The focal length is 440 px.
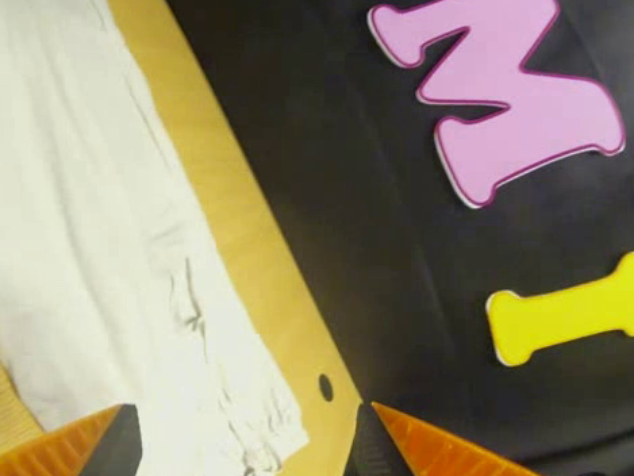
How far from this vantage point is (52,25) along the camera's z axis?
369 mm

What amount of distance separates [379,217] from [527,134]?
288mm

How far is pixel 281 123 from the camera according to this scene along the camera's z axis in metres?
0.71

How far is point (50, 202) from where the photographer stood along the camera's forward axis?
29.9 centimetres

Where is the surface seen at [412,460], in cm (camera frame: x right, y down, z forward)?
(3.0, 7.1, 10.6)

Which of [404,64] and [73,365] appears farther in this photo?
[404,64]

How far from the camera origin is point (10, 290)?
0.23 meters

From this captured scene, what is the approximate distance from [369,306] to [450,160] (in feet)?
1.05

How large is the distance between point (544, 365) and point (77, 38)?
0.90 m

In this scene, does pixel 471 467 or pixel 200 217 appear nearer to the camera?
pixel 471 467

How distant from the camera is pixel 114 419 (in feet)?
0.40

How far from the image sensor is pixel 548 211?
0.62 metres

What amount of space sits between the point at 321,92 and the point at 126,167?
37.3 cm

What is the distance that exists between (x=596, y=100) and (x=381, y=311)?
0.55 meters

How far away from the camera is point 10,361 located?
8.32 inches

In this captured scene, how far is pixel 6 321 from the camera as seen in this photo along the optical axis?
22.0 centimetres

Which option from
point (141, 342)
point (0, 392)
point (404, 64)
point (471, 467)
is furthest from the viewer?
point (404, 64)

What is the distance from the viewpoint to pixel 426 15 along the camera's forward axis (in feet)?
1.87

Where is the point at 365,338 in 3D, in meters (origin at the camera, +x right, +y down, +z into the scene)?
(0.095, 0.213, 0.792)

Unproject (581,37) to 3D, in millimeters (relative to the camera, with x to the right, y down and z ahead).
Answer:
(461, -362, 553)

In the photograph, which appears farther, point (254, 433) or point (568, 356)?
point (568, 356)

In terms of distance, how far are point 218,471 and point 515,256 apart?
549mm

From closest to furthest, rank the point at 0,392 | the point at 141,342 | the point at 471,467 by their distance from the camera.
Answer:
the point at 471,467 < the point at 0,392 < the point at 141,342
